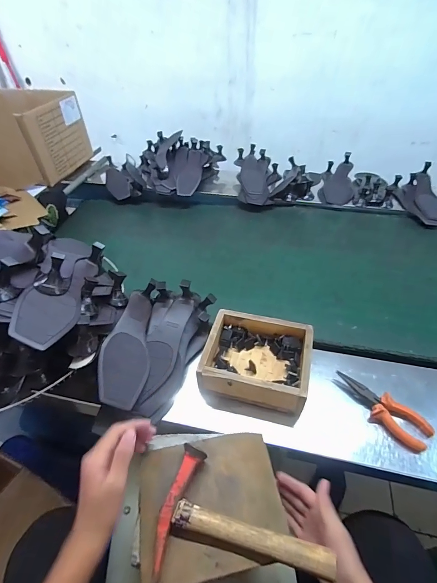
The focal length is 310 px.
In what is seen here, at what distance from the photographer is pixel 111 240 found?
967 mm

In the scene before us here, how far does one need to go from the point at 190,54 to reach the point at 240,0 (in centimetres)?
32.3

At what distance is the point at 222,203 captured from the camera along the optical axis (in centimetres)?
105.5

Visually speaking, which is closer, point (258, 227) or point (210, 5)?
point (258, 227)

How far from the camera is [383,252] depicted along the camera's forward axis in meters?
0.83

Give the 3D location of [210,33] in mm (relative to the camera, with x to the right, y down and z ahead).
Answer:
(-40, -1276, 1547)

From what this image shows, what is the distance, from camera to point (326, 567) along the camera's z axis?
13.79 inches

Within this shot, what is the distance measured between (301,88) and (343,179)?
2.670 ft

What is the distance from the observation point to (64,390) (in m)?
0.55

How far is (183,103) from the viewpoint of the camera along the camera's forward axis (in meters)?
1.74

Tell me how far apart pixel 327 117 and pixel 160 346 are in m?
1.64

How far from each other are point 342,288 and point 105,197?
88.3 centimetres

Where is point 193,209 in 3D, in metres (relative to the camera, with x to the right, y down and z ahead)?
(-0.086, -0.286, 1.093)

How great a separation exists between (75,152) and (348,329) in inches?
44.06

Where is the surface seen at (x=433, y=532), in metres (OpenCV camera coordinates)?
(0.753, 0.840, 1.093)

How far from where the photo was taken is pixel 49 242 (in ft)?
2.00

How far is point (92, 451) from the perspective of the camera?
1.296 ft

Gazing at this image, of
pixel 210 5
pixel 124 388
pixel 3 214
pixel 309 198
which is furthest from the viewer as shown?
pixel 210 5

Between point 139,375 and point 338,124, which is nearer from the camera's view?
point 139,375

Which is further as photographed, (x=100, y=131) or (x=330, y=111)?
(x=100, y=131)

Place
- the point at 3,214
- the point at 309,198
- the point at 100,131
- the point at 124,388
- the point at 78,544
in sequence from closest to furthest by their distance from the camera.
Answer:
the point at 78,544
the point at 124,388
the point at 3,214
the point at 309,198
the point at 100,131

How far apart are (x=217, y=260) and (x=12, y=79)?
1.88 m

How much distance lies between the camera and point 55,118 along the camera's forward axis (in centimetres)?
104.6
